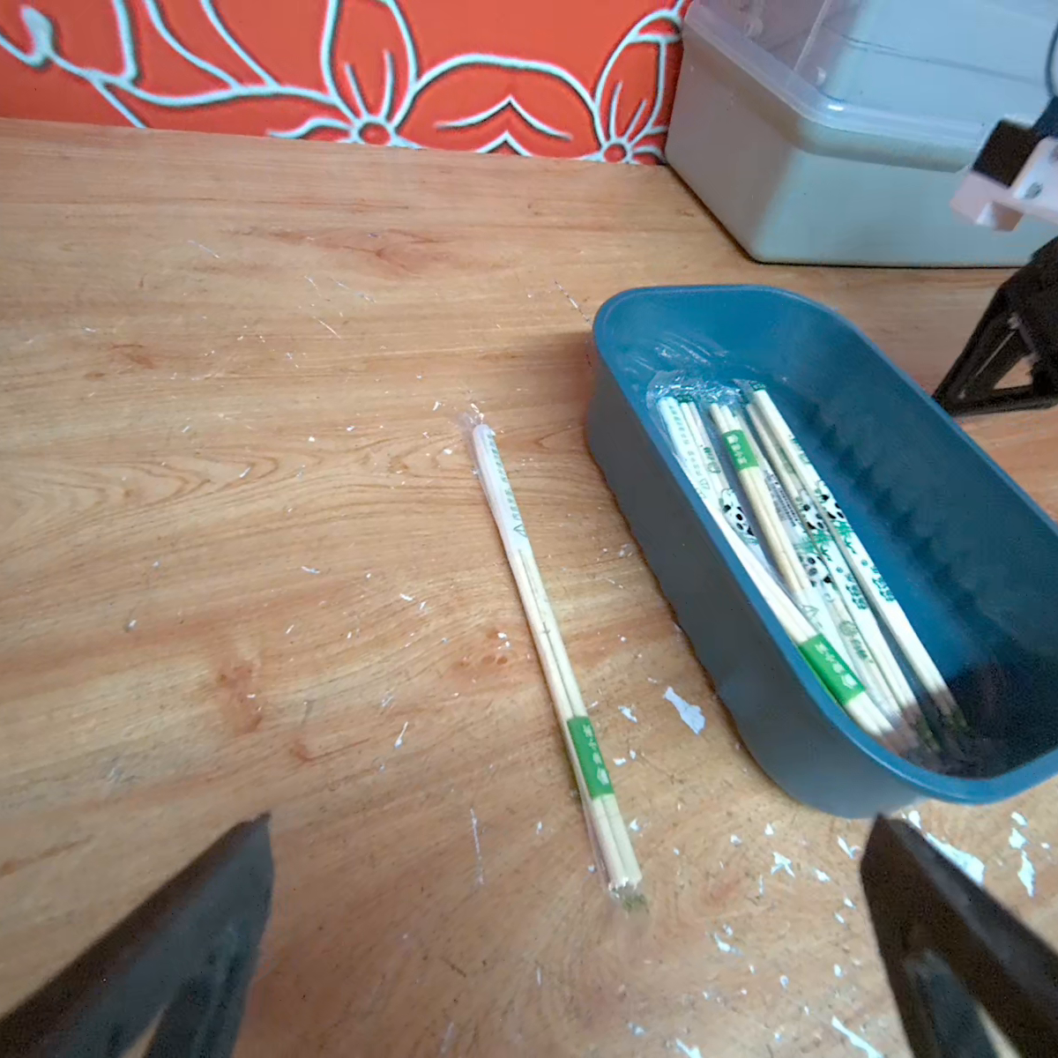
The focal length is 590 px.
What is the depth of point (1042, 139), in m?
0.31
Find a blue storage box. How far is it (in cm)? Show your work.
Location: (1031, 633)
Endpoints: (723, 286), (1005, 798)
Size in pixels = √((1005 − 723)² + (798 − 286)²) = 585 px
Actual size ≈ 25.0 cm
Depth = focal length × actual size ÷ size in pixels = 590 × 25.0 ÷ 585 = 25.2 cm
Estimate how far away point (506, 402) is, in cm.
32.8
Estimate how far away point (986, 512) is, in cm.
27.6
